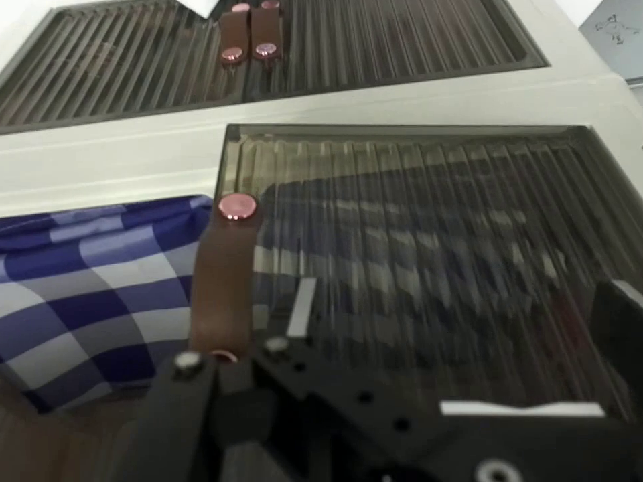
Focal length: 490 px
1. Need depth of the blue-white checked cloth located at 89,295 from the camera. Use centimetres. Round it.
33 cm
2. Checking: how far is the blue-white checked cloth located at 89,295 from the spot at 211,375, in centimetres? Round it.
26 cm
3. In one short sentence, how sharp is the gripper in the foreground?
The dark gripper in the foreground looks blurry and out of focus.
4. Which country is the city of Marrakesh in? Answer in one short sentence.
Marrakesh is in Morocco.
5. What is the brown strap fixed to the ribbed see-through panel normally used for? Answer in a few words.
Pulling the panel open
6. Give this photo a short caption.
Gripper near ribbed translucent panels
